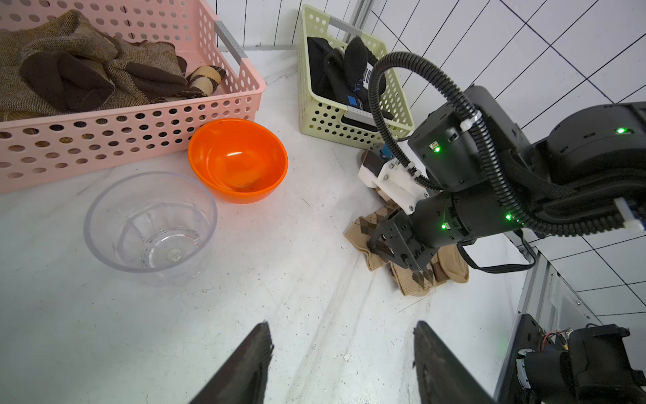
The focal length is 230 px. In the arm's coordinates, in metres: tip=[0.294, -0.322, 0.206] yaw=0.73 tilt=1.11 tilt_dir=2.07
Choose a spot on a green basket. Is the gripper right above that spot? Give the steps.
Green basket: pixel (321, 111)
Going straight down, the gripper lands at: (262, 352)
Error right in the image ≈ 0.033 m
Error up in the image ≈ 0.311 m
Image right, in the arm's axes = (cos(yaw), sin(yaw)) = (cos(0.73), sin(0.73)) = (0.745, 0.667)
Image up, in the arm's axes = (-sin(yaw), cos(yaw)) = (-0.667, 0.745)
Move = error right · image right + error up · image up = 0.033 · (0.745, 0.667) + 0.311 · (-0.667, 0.745) = (-0.183, 0.254) m
New position = tip + move = (0.294, -0.322) + (-0.183, 0.254) = (0.111, -0.068) m
Distance to move = √((-0.183)² + 0.254²) = 0.313 m
Lined up (within 0.02 m)? 0.313 ≥ 0.02, so no
